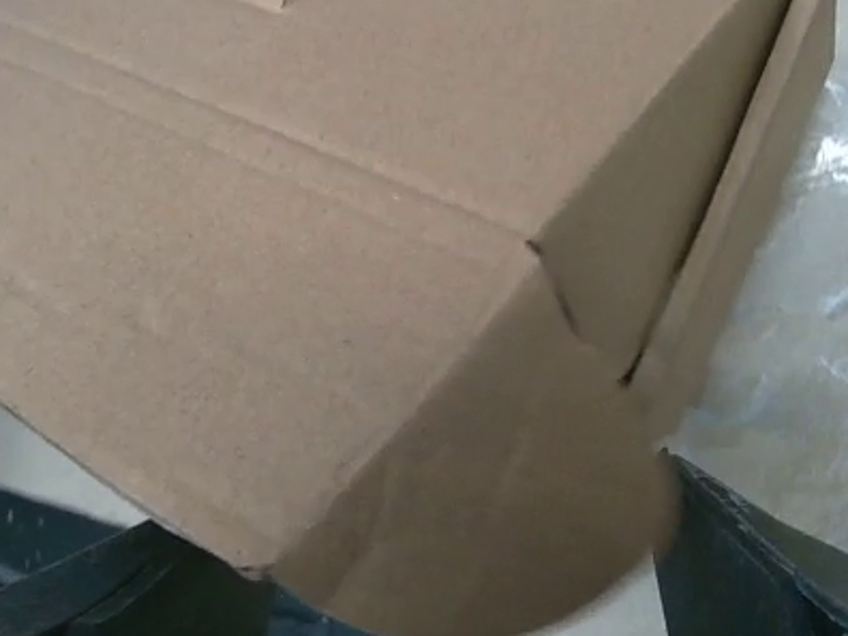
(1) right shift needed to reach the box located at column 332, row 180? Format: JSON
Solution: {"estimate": false}
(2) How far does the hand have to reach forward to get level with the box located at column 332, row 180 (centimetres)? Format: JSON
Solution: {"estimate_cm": 1.3}
